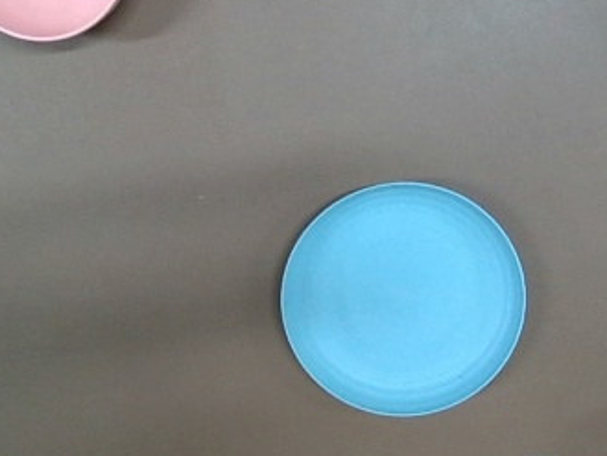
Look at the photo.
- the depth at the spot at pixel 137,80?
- Its depth is about 58.7 centimeters.
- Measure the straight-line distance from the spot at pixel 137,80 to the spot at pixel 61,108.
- I'd say 6.7 centimeters.
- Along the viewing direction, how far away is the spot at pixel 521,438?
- Its depth is about 61.4 centimeters.
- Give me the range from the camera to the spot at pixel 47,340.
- Around 64.1 centimeters.
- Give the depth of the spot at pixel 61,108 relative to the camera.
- I'd estimate 59.8 centimeters.
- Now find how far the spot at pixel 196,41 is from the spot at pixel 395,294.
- Looks like 26.2 centimeters.
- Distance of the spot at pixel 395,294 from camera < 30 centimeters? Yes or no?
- no
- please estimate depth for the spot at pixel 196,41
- Approximately 57.5 centimeters.
